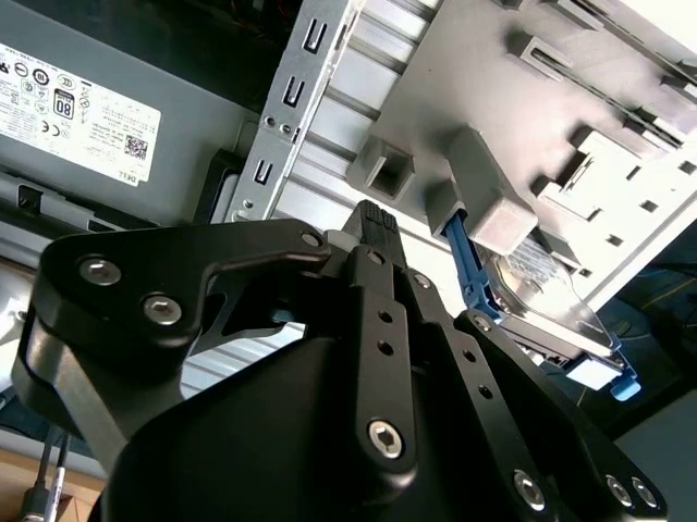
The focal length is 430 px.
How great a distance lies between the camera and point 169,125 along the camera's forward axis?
0.196 m

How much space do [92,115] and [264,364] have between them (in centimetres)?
17.8

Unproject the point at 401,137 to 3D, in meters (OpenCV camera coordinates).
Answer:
(0.044, -0.098, 0.347)

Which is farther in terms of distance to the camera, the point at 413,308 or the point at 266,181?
the point at 266,181

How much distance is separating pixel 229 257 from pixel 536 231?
13.67 inches

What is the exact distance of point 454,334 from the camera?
0.101 meters

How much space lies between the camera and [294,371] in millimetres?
78

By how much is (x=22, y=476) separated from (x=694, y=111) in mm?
923

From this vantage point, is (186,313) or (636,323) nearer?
(186,313)

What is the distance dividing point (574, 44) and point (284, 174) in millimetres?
243

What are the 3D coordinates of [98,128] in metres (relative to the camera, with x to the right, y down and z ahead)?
(-0.115, -0.061, 0.198)

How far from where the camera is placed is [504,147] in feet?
1.134

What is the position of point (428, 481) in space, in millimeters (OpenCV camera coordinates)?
(13, 35, 68)

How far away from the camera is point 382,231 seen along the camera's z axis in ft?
0.495

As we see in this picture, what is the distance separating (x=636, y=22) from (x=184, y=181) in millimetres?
317

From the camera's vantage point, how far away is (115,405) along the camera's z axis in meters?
0.065

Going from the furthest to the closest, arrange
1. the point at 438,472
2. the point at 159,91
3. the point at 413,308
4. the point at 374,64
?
the point at 374,64
the point at 159,91
the point at 413,308
the point at 438,472

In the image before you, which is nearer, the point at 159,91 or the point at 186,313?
the point at 186,313

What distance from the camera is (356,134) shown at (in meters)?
0.353

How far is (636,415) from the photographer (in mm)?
1709

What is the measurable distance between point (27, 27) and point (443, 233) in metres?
0.281

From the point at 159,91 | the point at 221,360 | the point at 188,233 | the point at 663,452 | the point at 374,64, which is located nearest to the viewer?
the point at 188,233

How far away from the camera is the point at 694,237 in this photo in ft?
4.071
